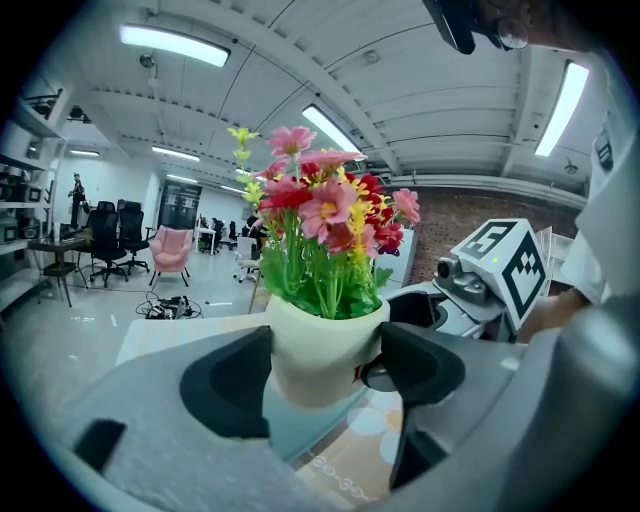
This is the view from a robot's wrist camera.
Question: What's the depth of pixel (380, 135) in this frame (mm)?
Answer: 1942 millimeters.

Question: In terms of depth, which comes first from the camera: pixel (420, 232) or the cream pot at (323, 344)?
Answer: The cream pot at (323, 344).

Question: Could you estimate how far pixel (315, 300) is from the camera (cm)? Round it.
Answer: 9 centimeters.

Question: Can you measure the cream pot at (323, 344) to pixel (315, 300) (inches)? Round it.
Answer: 1 inch.

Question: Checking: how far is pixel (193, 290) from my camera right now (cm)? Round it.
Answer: 181 centimeters.

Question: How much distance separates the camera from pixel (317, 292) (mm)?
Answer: 89 millimeters.

